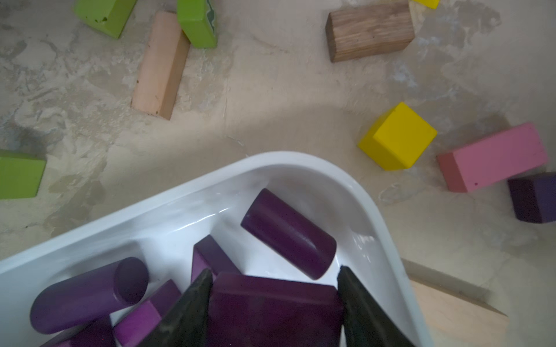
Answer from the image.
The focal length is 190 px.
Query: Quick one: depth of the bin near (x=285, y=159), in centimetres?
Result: 9.5
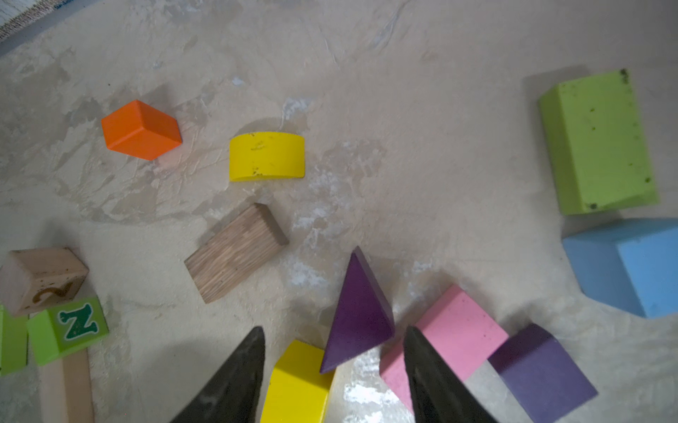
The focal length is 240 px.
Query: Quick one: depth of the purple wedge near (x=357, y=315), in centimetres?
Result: 11.6
